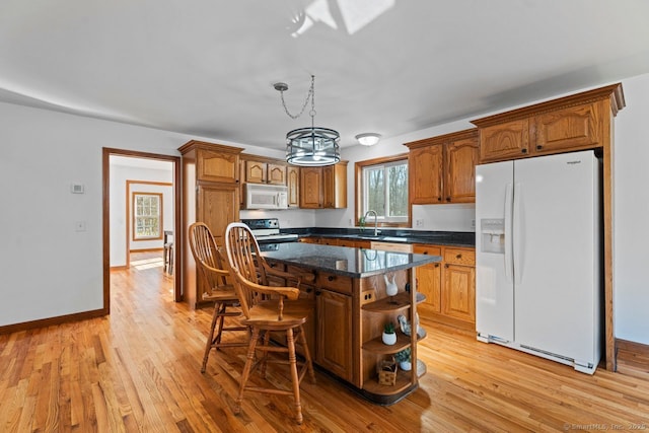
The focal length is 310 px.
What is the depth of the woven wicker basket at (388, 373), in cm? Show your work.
Endpoints: (389, 357), (389, 386)
True size ≈ 18.4 cm
Size in pixels = 386 - 357 = 29 px
Distance = focal length * true size / size in pixels = 310 * 18.4 / 29 = 196.7 cm
